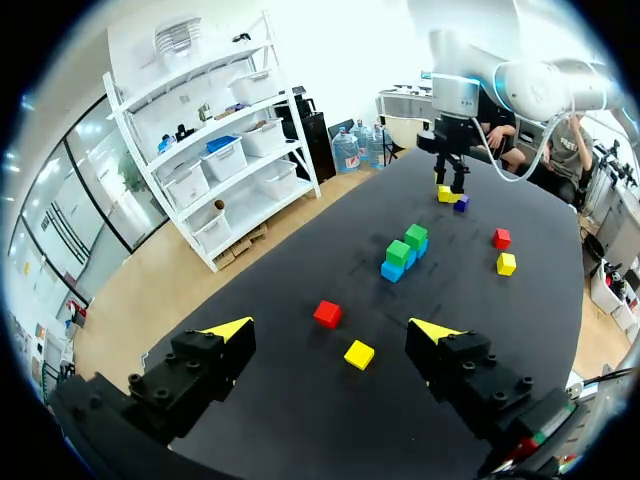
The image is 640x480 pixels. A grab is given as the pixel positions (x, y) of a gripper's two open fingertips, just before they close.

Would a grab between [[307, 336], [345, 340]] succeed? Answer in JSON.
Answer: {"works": false, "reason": "misses"}

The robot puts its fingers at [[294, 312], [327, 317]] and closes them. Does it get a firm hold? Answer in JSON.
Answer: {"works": false, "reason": "finger_hits_object"}

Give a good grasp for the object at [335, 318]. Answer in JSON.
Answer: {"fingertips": [[311, 316], [348, 318]]}

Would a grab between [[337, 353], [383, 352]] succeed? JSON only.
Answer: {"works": true}

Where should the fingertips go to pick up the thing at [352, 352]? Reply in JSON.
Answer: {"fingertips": [[345, 348], [375, 366]]}

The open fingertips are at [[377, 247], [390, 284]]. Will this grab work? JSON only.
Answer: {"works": false, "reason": "slips"}

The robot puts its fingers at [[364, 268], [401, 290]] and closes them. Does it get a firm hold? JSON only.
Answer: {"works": false, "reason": "misses"}

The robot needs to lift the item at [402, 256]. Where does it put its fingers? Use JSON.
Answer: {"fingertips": [[383, 255], [408, 270]]}

